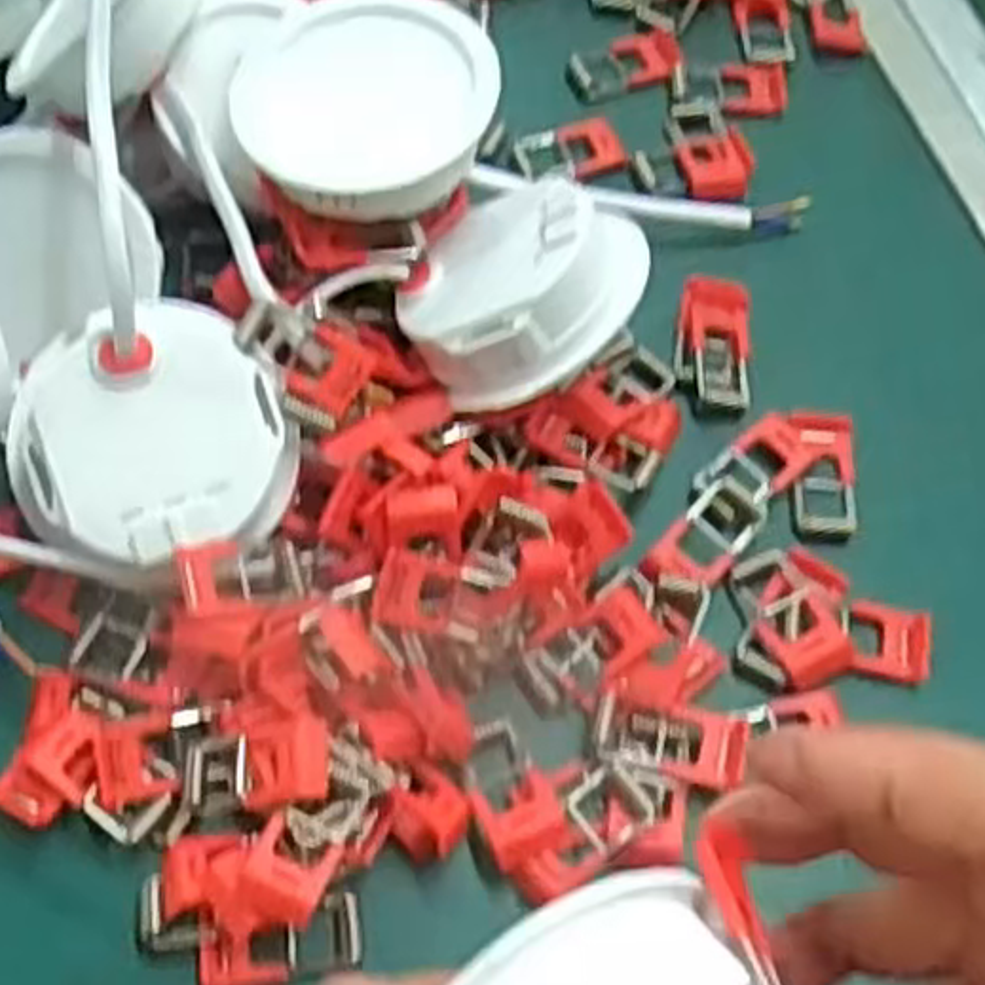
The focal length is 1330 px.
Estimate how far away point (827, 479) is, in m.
0.364
